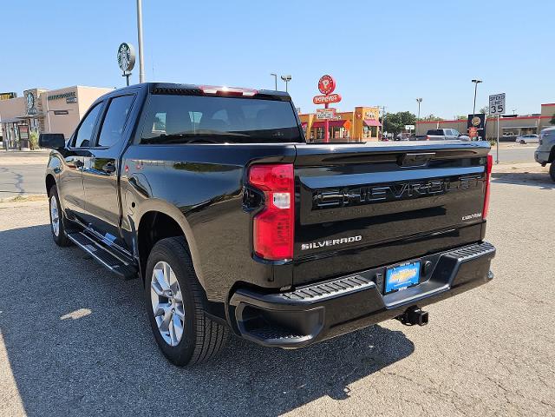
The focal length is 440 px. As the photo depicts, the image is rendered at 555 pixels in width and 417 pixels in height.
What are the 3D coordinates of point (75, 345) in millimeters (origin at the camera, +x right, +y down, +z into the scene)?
(-1533, 1034, 3305)

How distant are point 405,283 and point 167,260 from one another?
5.07 feet

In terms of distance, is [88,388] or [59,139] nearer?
[88,388]

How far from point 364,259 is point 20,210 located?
8.92 meters

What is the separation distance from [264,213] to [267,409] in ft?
3.95

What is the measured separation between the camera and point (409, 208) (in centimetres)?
271

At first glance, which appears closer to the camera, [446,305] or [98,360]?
[98,360]

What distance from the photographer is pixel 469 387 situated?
109 inches

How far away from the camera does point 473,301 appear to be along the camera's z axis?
4180 mm

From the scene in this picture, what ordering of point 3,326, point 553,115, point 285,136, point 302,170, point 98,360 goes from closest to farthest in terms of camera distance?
point 302,170, point 98,360, point 3,326, point 285,136, point 553,115

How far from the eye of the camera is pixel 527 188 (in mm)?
12227

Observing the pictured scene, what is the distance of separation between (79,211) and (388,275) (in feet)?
12.5

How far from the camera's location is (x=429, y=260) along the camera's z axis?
2908mm

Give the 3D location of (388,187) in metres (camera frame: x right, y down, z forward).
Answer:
(0.65, -0.12, 2.56)

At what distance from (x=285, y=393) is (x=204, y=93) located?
8.69ft

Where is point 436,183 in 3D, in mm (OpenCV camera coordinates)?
(1035, -161, 2838)

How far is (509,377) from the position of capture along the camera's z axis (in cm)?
288

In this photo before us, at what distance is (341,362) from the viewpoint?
10.1 feet

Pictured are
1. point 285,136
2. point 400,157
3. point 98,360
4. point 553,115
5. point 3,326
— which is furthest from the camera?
point 553,115

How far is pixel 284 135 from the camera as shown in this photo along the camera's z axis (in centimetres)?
454

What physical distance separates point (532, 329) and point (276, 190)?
2.76 meters

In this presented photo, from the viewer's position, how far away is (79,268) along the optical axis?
5.18 m

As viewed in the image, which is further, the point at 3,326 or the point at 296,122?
the point at 296,122
